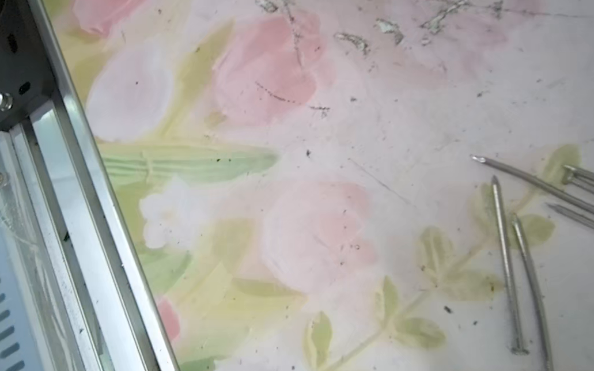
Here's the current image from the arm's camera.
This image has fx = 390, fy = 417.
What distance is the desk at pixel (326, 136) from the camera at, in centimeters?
~21.2 cm
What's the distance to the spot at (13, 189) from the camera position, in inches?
~10.2 in
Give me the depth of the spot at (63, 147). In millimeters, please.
~256 mm
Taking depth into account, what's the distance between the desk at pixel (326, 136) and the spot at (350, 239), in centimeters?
~5.3 cm
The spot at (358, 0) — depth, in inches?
~8.4 in
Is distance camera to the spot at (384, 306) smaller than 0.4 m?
Yep
